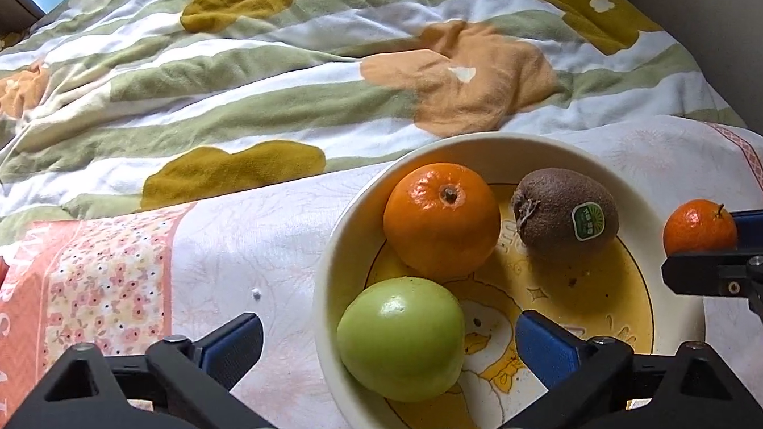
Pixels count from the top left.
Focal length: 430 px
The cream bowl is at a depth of 19.8 cm.
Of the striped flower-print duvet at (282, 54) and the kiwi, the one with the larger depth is the striped flower-print duvet.
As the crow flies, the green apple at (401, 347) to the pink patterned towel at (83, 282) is 22.1 cm.
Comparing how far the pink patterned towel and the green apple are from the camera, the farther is the pink patterned towel.
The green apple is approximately 5.1 cm in width.
